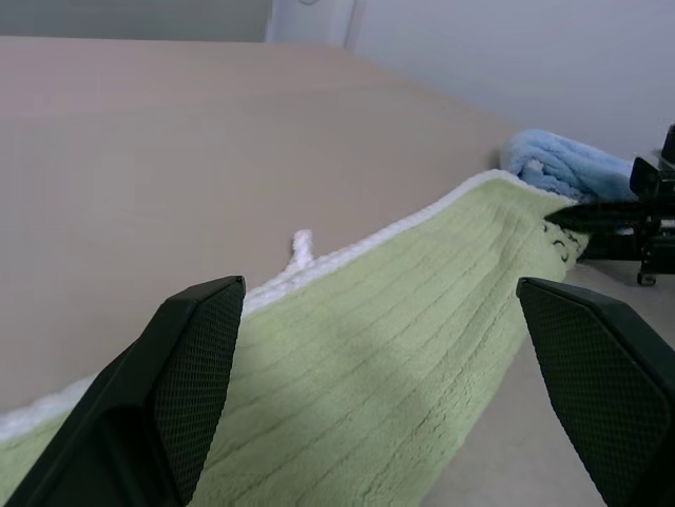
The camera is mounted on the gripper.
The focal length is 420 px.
How far away does pixel (290,421) sit from the point where this was shot (mm)? The depth is 146 millimeters.
How far would I have to move to get from pixel (344,407) to pixel (361,30) in a straight line (mm)? My estimate is 843 millimeters.
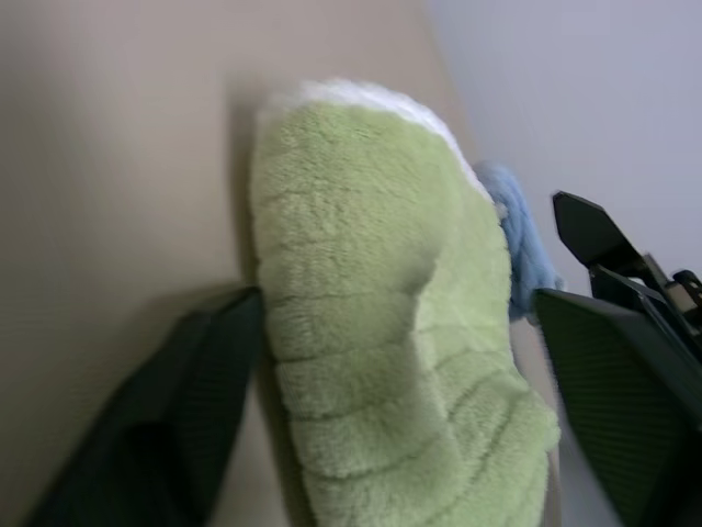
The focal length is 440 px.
How far away does pixel (21,31) sit from the point where this was shot (mm)? The depth is 78 millimeters.
How far would I have to move to get from pixel (335,423) to pixel (21,31) in a straight line (mm)? My estimate is 95 millimeters.
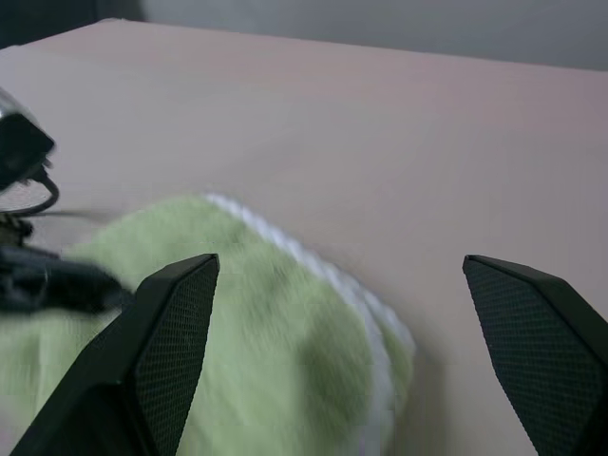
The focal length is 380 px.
How far away does pixel (161,306) sit from the point where this was shot (mm)? The depth is 68 millimeters.
How far would I have to move to get from pixel (543,416) to pixel (279,422) in a straight line (mm)? My estimate is 87 millimeters.
